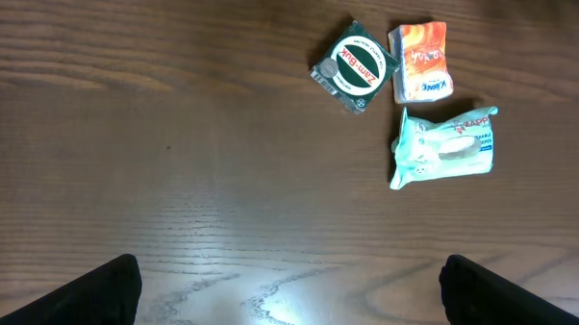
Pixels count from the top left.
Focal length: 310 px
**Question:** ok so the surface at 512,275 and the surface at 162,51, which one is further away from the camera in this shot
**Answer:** The surface at 512,275.

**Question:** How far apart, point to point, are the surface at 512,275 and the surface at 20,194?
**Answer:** 20.7 inches.

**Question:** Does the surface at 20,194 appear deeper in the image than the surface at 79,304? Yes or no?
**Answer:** Yes.

